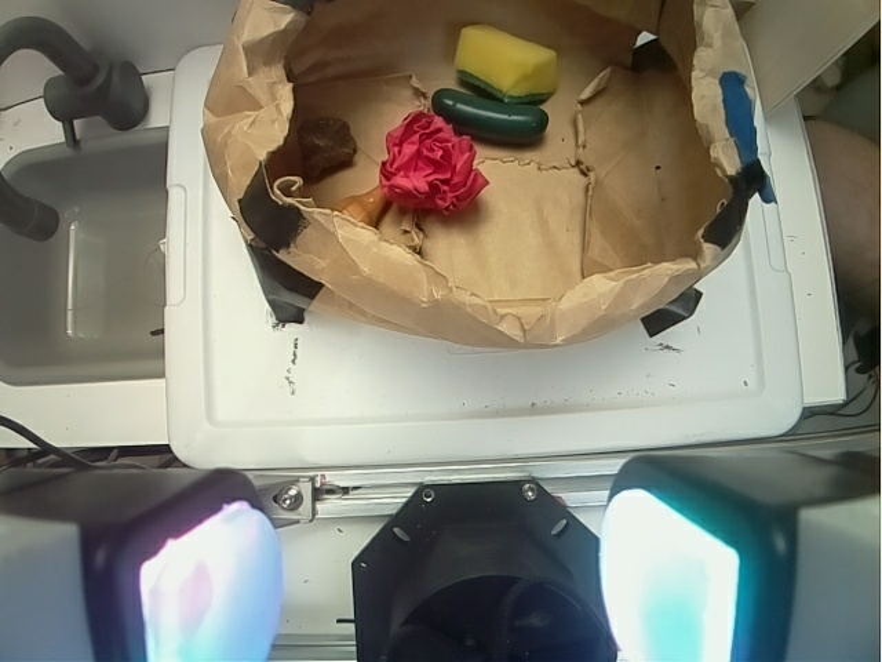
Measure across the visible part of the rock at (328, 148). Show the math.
Physical size ≈ 3.7 cm
Endpoints: (300, 152), (356, 145)
Size in pixels = √((356 - 300)² + (152 - 145)²) = 56 px
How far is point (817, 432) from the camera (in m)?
0.283
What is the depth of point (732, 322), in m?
0.286
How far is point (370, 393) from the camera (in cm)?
28.9
